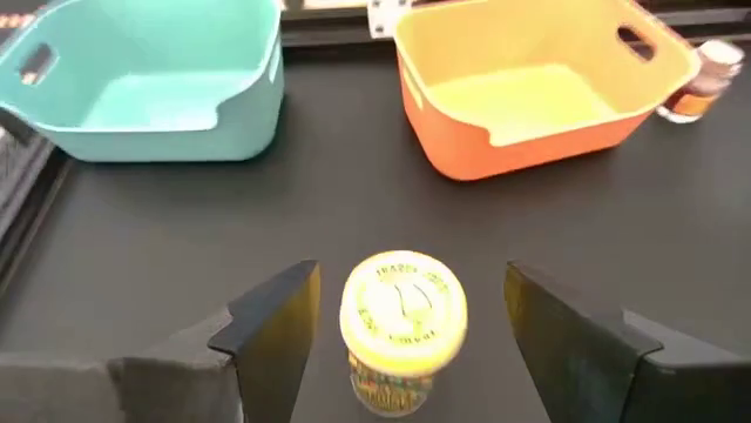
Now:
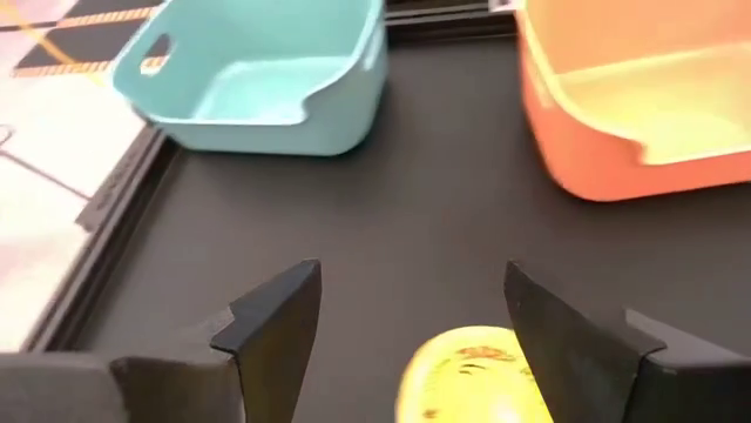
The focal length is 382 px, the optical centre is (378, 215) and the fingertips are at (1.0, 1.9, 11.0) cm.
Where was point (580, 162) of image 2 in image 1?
[451, 149]
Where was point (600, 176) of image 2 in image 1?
[466, 159]
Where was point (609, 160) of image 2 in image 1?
[470, 144]
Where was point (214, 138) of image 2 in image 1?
[112, 146]
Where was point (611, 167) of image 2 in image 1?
[472, 150]
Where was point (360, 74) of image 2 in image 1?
[266, 85]
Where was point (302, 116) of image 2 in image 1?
[215, 121]
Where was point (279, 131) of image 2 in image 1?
[189, 136]
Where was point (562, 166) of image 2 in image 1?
[438, 154]
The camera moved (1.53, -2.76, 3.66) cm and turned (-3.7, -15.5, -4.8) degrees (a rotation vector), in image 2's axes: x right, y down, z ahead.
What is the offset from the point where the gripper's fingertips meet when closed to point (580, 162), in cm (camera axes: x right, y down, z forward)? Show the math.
In image 1: (451, 149)
Lens distortion: small
Corrected for the turn = (451, 149) rotated by (3.7, 15.5, 4.8) degrees = (576, 127)
Disparity in y = 127 - 162 = -35 px
Pixels from centre = 127 - 215 = -88 px
Depth = (focal length × move down - pixels from centre × move ahead) / disparity = (382 × (-2.76) - (-88) × 3.66) / (-35) = (-1054.32 - (-322.08)) / (-35) = -732.24 / (-35) = 20.9 cm
Right of the camera = (x - centre x) × depth / focal length = (580 - 378) × 20.9 / 382 = 11.1 cm
Down from the camera = (y - centre y) × depth / focal length = (162 - 215) × 20.9 / 382 = -2.9 cm
From the fingertips = (right, down, depth) - fingertips = (11.1, -2.9, 20.9) - (1.0, 1.9, 11.0) = (10.1, -4.8, 9.9) cm
Is that point where the fingertips would close? no
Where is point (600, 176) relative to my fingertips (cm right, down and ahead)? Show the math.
In image 1: (466, 159)
Lens distortion: small
Corrected for the turn = (466, 159) rotated by (3.7, 15.5, 4.8) degrees = (593, 139)
Disparity in y = 139 - 176 = -37 px
Pixels from centre = 139 - 215 = -76 px
Depth = (focal length × move down - pixels from centre × move ahead) / disparity = (382 × (-2.76) - (-76) × 3.66) / (-37) = (-1054.32 - (-278.16)) / (-37) = -776.16 / (-37) = 21.0 cm
Right of the camera ≈ 12.4 cm
Down from the camera ≈ -2.1 cm
From the fingertips = (right, down, depth) - fingertips = (12.4, -2.1, 21.0) - (1.0, 1.9, 11.0) = (11.4, -4.0, 10.0) cm
Is that point where the fingertips would close? no
